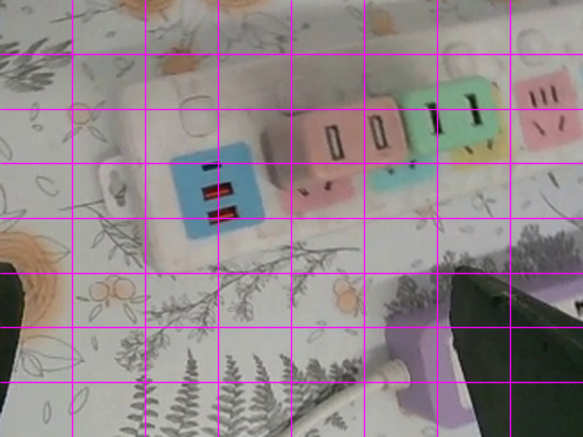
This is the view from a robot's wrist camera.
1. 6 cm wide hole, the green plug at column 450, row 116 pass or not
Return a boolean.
True
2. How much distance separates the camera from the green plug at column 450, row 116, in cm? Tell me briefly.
Somewhere near 26.3 cm.
